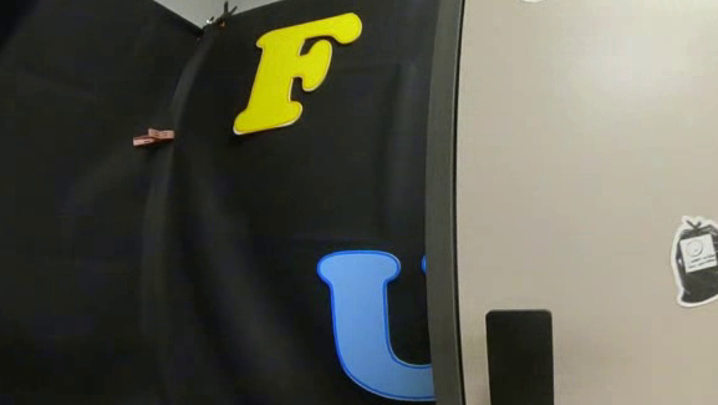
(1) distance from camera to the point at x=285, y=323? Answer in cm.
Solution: ~73.9cm
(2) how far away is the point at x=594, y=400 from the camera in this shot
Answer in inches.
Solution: ~6.1in
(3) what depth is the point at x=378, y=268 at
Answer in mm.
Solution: ~681mm
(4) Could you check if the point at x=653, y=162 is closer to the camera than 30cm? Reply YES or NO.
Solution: YES
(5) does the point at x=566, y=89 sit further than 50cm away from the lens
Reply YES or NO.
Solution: NO
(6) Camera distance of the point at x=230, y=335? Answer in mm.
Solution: ~784mm
